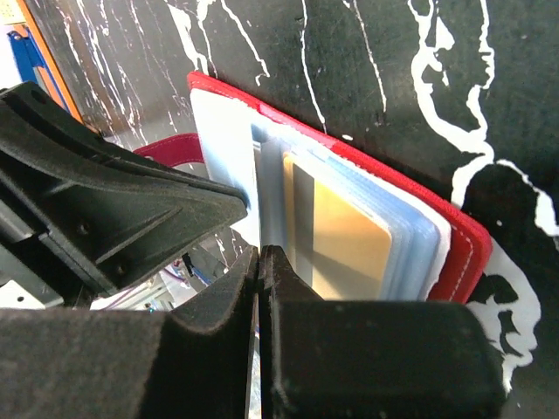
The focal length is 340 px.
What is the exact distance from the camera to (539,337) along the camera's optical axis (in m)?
0.092

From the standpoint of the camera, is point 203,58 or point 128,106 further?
point 128,106

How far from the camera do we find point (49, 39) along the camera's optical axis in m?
0.515

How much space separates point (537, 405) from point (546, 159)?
0.079 m

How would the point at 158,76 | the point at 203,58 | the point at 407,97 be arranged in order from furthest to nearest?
the point at 158,76
the point at 203,58
the point at 407,97

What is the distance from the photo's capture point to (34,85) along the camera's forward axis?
0.162 meters

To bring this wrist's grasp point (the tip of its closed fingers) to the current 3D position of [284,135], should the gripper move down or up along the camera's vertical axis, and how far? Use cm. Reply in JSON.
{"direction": "up", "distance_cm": 4.6}

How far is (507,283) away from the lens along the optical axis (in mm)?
92

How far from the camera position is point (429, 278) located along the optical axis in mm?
95

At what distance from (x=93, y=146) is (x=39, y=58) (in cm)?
46.7

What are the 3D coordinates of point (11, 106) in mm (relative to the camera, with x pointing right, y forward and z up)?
(-116, 147, 46)

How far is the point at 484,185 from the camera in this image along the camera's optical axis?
85 millimetres

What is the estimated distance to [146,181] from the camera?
0.530ft

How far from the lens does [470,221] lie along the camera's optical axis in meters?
0.089

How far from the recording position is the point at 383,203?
0.326 ft

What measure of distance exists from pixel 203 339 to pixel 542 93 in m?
0.077

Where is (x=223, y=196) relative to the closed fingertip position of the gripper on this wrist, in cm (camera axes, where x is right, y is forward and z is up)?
(-2.1, 2.7, 2.5)

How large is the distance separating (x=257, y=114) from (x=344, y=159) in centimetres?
4.7

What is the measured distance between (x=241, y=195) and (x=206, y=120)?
4.2cm

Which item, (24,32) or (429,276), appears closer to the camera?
(429,276)

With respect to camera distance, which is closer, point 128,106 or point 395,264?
point 395,264

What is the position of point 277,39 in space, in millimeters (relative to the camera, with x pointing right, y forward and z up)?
(-1, 120, 61)

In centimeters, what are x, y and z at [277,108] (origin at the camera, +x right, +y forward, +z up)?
(-0.1, 13.9, 4.2)

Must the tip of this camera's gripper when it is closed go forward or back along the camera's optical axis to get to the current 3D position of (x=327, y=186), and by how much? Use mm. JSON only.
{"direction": "back", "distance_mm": 34}

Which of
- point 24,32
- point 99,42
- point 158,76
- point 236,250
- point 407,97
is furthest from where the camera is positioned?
point 24,32

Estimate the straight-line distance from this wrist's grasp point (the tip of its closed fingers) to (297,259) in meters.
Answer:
0.019

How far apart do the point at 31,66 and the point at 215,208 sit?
51.0 centimetres
